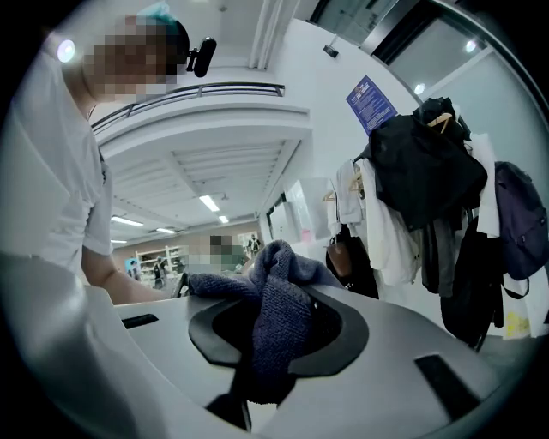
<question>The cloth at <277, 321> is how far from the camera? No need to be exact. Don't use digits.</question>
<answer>Three inches.</answer>
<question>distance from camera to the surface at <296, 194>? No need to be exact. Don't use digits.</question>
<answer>Fifty-eight inches.</answer>
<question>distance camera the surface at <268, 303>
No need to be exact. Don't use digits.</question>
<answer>Three inches.</answer>
